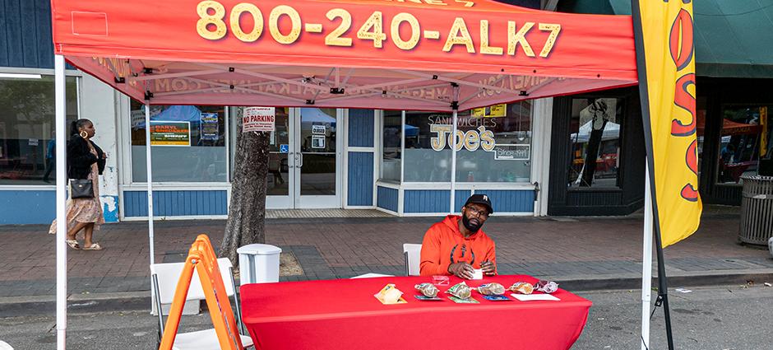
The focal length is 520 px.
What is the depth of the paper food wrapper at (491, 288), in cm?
312.5
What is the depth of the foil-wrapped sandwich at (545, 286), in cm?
326.7
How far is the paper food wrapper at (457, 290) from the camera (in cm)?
307.9
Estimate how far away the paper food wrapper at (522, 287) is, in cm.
323.9
